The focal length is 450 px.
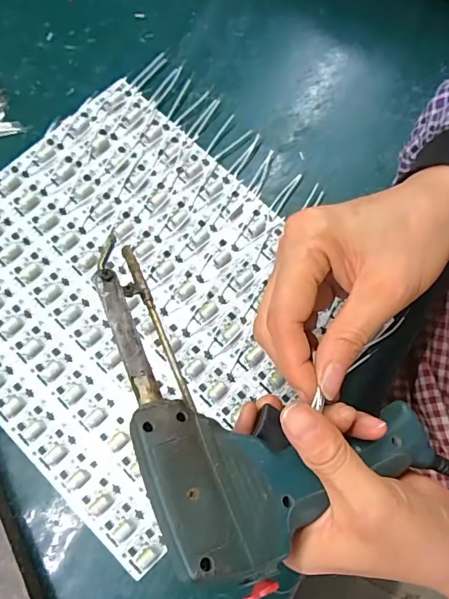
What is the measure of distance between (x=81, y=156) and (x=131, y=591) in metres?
0.316

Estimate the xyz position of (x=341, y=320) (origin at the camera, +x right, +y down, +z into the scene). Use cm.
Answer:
(5.8, 1.3, 21.9)

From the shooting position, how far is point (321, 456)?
19.1cm

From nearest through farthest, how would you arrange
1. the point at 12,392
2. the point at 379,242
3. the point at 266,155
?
the point at 379,242, the point at 12,392, the point at 266,155

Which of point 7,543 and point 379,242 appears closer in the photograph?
point 379,242

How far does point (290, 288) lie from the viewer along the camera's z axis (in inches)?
8.40

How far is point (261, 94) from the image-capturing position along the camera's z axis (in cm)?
39.0

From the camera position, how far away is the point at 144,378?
0.719 ft

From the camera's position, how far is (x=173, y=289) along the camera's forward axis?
1.082ft

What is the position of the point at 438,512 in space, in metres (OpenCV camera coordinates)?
(0.102, 0.102, 0.194)

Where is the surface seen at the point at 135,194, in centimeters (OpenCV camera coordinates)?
(-6.6, -7.2, 36.3)

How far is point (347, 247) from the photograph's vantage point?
214 mm

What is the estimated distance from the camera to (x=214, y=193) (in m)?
0.358

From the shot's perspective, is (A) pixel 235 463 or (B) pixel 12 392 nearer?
(A) pixel 235 463

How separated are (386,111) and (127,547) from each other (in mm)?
374

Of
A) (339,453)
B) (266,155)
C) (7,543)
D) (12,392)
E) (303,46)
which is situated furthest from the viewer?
(303,46)

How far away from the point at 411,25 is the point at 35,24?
1.028 ft

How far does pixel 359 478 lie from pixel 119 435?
0.164 meters

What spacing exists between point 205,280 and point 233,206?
0.206 ft

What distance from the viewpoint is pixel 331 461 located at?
19.0 cm

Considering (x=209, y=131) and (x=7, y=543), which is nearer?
(x=7, y=543)

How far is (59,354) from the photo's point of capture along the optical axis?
316 mm

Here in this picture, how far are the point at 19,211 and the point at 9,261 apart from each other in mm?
41
